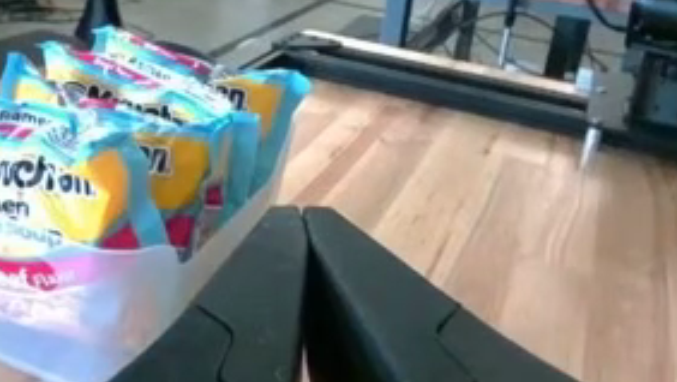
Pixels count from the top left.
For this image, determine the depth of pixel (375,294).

8.0 cm

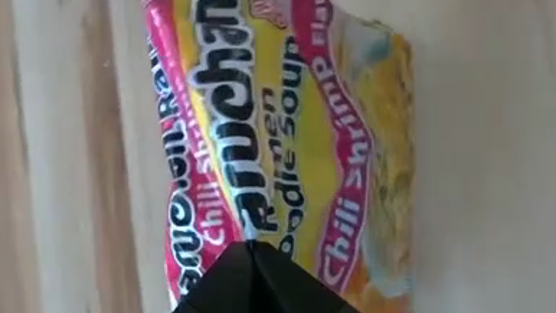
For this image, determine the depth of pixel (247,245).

10.2 cm

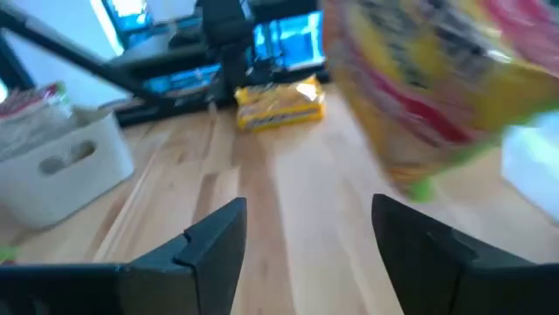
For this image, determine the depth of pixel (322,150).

33.3 cm

